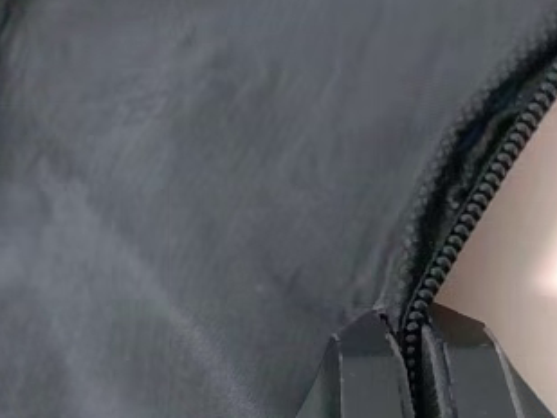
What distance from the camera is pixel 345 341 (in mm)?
78

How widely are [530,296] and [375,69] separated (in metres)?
0.043

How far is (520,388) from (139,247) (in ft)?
0.234

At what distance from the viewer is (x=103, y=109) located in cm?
14.0

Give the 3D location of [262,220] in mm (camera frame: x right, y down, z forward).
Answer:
(-2, 2, 113)

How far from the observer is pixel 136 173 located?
0.129m

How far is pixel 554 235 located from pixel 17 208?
0.099 meters

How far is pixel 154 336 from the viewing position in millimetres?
113

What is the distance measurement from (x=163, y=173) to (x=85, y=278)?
0.023 meters

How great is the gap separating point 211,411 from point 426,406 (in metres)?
0.041

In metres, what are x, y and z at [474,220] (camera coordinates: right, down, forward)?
(0.025, 0.001, 0.087)

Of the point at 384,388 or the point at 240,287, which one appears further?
the point at 240,287

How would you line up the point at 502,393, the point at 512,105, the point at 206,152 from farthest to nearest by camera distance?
the point at 206,152
the point at 512,105
the point at 502,393

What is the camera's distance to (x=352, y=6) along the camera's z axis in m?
0.122

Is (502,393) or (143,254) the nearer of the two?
(502,393)

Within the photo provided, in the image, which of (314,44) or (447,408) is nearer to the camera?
(447,408)

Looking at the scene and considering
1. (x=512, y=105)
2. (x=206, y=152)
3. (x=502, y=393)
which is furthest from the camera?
(x=206, y=152)

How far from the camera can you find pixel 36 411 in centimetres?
11.8

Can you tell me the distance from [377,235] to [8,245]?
0.074m

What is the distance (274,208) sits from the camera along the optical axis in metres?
0.113

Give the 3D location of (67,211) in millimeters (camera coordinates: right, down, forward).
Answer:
(-38, 1, 134)

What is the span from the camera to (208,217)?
118mm

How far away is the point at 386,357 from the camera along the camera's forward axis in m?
0.075
